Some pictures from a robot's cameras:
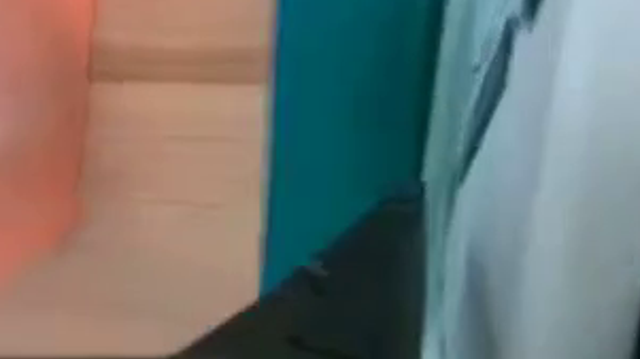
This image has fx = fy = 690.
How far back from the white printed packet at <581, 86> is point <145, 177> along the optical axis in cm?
Approximately 13.9 centimetres.

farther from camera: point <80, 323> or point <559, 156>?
Point <80, 323>.

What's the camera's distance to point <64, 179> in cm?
Approximately 22.0 centimetres.

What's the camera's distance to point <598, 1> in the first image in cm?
Approximately 7.0 centimetres.

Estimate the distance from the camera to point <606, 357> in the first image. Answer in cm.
Approximately 8.2 centimetres.

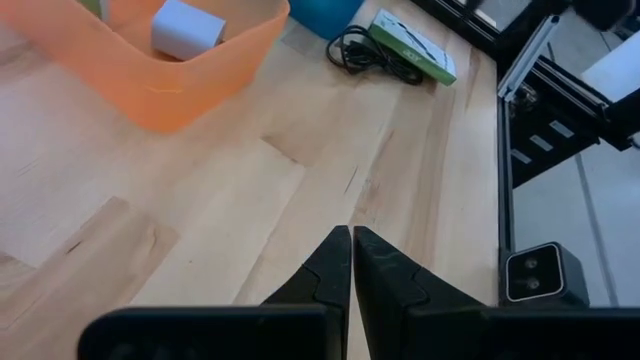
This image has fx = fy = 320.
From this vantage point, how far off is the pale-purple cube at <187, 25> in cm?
Approximately 23.1 centimetres.

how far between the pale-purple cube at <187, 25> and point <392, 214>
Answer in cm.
Approximately 21.0 centimetres.

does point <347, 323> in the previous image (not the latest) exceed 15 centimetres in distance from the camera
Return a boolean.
False

